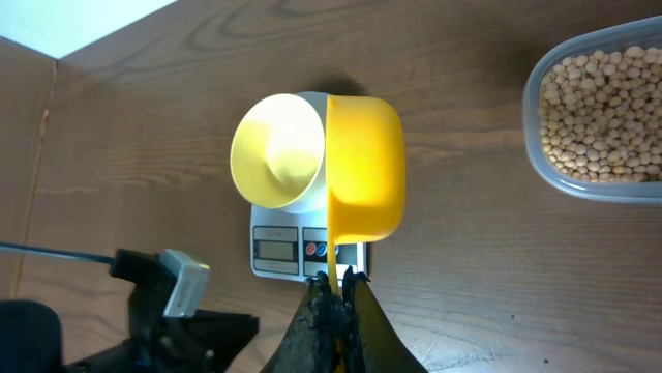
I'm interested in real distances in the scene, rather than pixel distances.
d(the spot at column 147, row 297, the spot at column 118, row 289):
41.1 centimeters
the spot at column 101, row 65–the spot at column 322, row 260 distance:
69.7 centimeters
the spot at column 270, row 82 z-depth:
47.5 centimeters
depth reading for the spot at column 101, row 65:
72.9 centimeters
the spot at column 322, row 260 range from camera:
37.2 centimeters
